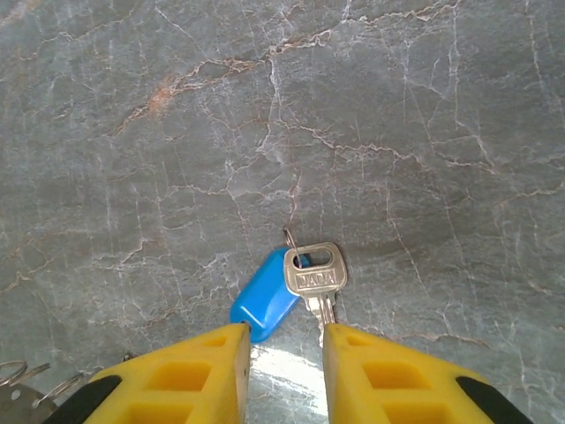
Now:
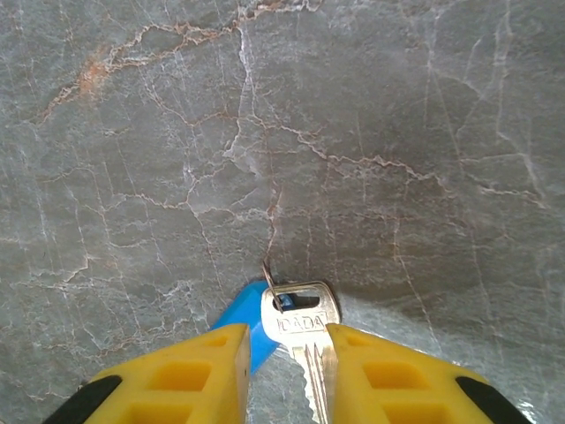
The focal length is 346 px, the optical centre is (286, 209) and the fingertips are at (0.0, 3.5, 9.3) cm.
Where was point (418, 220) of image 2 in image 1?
[403, 190]
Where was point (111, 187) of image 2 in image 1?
[167, 181]
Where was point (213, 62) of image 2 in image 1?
[250, 84]
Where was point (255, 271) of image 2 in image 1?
[279, 240]
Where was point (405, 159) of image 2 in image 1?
[392, 144]
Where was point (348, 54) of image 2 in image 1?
[348, 73]
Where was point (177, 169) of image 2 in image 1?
[220, 163]
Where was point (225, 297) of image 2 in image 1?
[254, 264]
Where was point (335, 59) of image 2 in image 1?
[339, 77]
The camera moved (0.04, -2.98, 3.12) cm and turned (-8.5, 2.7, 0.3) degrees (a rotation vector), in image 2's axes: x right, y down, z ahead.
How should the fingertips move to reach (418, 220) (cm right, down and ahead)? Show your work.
In image 1: (403, 190)
Lens distortion: small
Corrected for the turn = (403, 190) rotated by (8.5, -2.7, -0.3) degrees = (387, 138)
Disparity in y = 138 - 220 = -82 px
Pixels from centre = 138 - 209 = -71 px
Depth = (focal length · move down - pixels from centre · move ahead) / disparity = (346 · (-2.98) - (-71) · 3.12) / (-82) = (-1031.08 - (-221.52)) / (-82) = -809.56 / (-82) = 9.9 cm
Right of the camera = (x - centre x) · depth / focal length = (418 - 286) · 9.9 / 346 = 3.8 cm
Down from the camera = (y - centre y) · depth / focal length = (220 - 209) · 9.9 / 346 = 0.3 cm
Offset = (right, down, depth) - fingertips = (3.8, 0.3, 9.9) - (0.0, 3.5, 9.3) = (3.8, -3.2, 0.6) cm
Between the fingers? no
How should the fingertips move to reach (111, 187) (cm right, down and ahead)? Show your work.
In image 1: (167, 181)
Lens distortion: small
Corrected for the turn = (167, 181) rotated by (8.5, -2.7, -0.3) degrees = (145, 128)
Disparity in y = 128 - 187 = -59 px
Pixels from centre = 128 - 209 = -81 px
Depth = (focal length · move down - pixels from centre · move ahead) / disparity = (346 · (-2.98) - (-81) · 3.12) / (-59) = (-1031.08 - (-252.72)) / (-59) = -778.36 / (-59) = 13.2 cm
Right of the camera = (x - centre x) · depth / focal length = (111 - 286) · 13.2 / 346 = -6.7 cm
Down from the camera = (y - centre y) · depth / focal length = (187 - 209) · 13.2 / 346 = -0.8 cm
Offset = (right, down, depth) - fingertips = (-6.7, -0.8, 13.2) - (0.0, 3.5, 9.3) = (-6.7, -4.3, 3.9) cm
Between the fingers? no
